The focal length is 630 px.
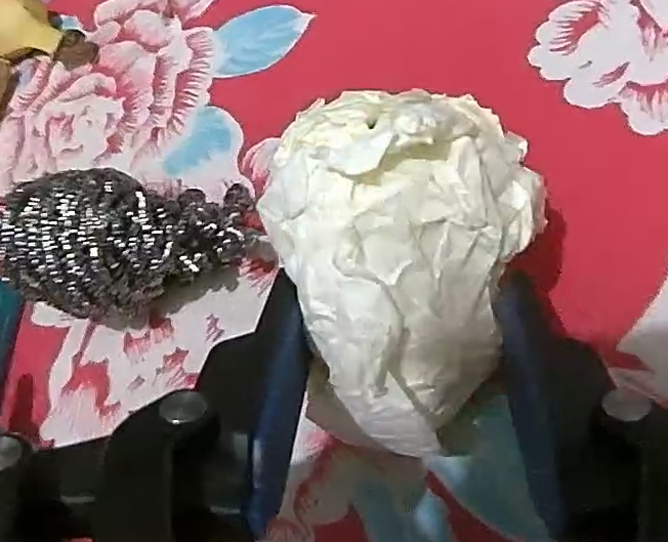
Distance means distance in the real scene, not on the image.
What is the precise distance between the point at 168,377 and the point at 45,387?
0.050 m

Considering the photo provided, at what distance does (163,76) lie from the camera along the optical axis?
0.712 ft

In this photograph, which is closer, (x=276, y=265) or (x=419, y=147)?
(x=419, y=147)

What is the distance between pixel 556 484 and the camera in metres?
0.070

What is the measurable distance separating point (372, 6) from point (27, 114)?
6.29 inches

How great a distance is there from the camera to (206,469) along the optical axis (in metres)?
0.077

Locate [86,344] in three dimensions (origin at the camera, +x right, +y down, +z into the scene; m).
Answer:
(-0.075, 0.025, 0.182)

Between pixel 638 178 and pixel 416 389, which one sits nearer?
pixel 416 389

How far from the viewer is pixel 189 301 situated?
173 millimetres

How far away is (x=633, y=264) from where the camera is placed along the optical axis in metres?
0.128

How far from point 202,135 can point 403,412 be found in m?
0.124

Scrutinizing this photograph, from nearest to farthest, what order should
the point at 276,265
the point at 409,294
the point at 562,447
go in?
the point at 562,447, the point at 409,294, the point at 276,265

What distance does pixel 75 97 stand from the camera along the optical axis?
236mm

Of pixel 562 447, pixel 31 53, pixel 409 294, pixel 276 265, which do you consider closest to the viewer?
pixel 562 447

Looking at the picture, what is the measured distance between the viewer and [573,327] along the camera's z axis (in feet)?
0.425

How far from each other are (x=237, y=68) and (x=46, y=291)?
98mm

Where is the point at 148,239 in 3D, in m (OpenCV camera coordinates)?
(-0.046, -0.006, 0.153)

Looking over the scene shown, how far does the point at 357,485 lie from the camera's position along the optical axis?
0.446 feet

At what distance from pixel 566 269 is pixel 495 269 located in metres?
0.038

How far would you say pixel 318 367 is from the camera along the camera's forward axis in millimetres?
114

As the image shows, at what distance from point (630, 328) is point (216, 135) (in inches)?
5.25

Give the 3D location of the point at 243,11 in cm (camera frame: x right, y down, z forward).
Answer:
(-3.5, -9.3, 21.4)

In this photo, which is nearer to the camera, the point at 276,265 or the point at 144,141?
the point at 276,265
